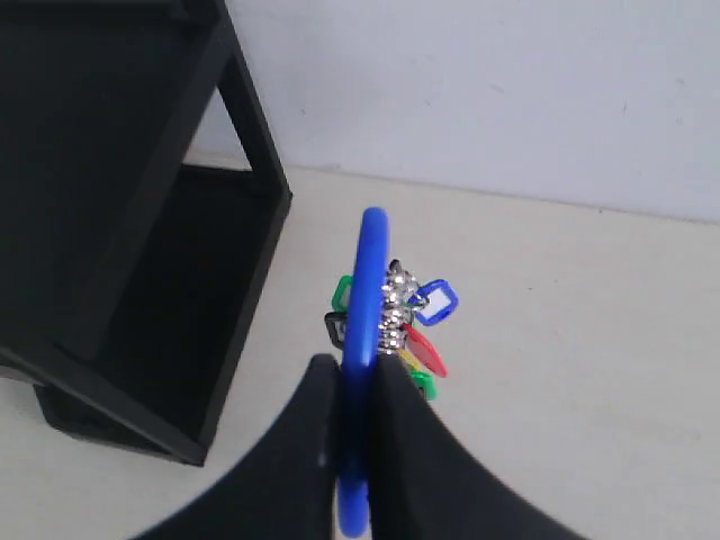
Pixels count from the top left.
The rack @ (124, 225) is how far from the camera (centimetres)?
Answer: 25.5 centimetres
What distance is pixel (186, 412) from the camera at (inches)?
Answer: 14.3 inches
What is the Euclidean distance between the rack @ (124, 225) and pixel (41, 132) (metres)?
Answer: 0.085 metres
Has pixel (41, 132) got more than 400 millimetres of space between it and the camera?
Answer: no
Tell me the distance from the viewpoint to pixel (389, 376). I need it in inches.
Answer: 4.1 inches
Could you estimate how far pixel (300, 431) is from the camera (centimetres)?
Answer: 8.4 centimetres
